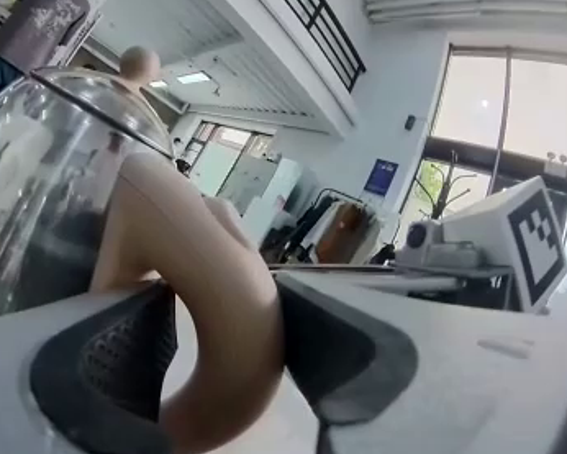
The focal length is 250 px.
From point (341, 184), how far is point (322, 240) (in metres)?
0.970

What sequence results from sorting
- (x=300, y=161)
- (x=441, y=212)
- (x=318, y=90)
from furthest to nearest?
(x=300, y=161), (x=318, y=90), (x=441, y=212)

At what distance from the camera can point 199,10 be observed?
2044 millimetres

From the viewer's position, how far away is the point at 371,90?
3.442 metres

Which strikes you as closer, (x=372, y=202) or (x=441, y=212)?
(x=441, y=212)

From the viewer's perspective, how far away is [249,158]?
3.896m

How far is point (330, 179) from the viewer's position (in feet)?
11.686

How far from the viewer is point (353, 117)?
339.4 centimetres

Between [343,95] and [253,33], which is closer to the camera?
[253,33]

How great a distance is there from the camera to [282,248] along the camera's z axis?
325.4 centimetres

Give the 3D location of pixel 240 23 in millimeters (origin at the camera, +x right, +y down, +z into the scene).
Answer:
(-334, -1919, 1815)

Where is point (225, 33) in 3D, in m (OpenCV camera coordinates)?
(-0.628, -2.356, 2.363)

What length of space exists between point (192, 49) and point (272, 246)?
323.9cm

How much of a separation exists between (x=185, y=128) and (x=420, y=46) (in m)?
4.906

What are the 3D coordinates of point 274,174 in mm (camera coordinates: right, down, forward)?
(-119, -758, 3586)

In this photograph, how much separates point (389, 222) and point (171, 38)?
4.054 meters

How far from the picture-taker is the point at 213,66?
3.355 metres

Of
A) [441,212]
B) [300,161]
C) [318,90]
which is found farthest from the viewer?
[300,161]

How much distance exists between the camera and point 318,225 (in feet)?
9.713

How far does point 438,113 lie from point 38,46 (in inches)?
172.25

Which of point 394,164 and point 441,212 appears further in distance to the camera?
point 394,164

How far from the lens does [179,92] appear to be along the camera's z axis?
4.738m

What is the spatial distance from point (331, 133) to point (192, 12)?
101.99 inches
